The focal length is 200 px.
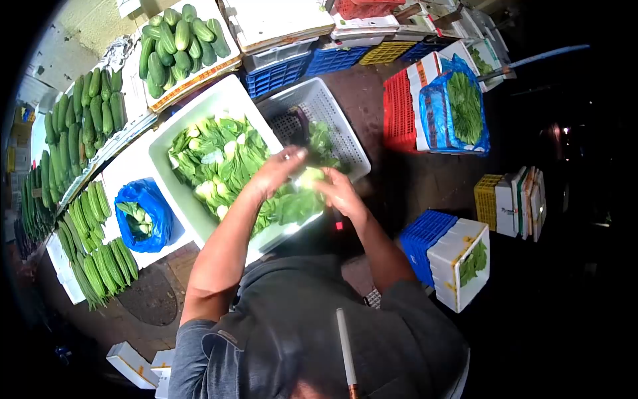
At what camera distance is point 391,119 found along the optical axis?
1.375 metres

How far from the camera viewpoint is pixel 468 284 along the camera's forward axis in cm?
120.2

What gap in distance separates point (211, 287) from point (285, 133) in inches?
44.24

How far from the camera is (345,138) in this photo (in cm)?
114.0

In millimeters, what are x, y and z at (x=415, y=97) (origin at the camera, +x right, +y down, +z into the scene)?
(637, -599, 1069)

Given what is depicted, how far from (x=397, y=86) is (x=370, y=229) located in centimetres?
129.3

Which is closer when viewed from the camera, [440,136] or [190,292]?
[190,292]

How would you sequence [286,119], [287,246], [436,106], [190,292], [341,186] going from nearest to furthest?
[190,292], [341,186], [287,246], [436,106], [286,119]

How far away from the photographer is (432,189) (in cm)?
161.9

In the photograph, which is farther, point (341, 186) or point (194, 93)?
point (194, 93)

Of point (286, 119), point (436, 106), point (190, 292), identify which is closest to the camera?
point (190, 292)

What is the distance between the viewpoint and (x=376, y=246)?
1.428ft

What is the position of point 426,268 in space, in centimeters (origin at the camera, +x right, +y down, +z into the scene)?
(87.7, 59.9, 133.3)

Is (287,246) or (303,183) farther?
(287,246)

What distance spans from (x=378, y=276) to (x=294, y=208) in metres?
0.247

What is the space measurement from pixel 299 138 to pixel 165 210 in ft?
2.985

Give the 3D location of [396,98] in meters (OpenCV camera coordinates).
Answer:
(0.604, -0.695, 1.309)

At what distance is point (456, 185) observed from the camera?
1747 mm

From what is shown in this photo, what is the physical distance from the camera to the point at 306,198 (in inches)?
18.49

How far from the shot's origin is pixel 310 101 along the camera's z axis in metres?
1.210

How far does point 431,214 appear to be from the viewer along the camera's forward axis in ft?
4.986

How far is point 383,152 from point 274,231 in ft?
3.655

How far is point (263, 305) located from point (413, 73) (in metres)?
1.414
